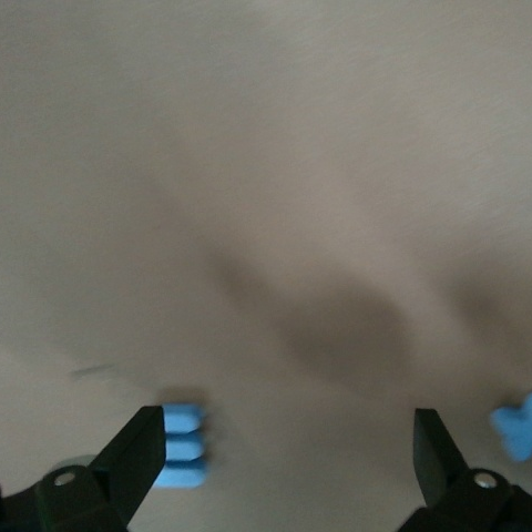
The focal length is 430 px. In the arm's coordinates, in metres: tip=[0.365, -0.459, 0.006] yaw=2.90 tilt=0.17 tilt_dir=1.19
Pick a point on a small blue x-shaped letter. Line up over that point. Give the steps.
Small blue x-shaped letter: pixel (528, 427)
Spot straight below the gripper: (292, 410)
Error right in the image ≈ 0.095 m
Error up in the image ≈ -0.005 m
Image right, in the arm's axes = (cos(yaw), sin(yaw)) = (cos(2.90), sin(2.90)) = (-0.971, 0.239)
Image up, in the arm's axes = (-sin(yaw), cos(yaw)) = (-0.239, -0.971)
Move = error right × image right + error up × image up = 0.095 × (-0.971, 0.239) + (-0.005) × (-0.239, -0.971) = (-0.091, 0.028) m
Target = tip + move = (0.365, -0.459) + (-0.091, 0.028) = (0.274, -0.431) m
Length of the move = √((-0.091)² + 0.028²) = 0.095 m
Lined up already (within 0.02 m)? 0.095 ≥ 0.02, so no
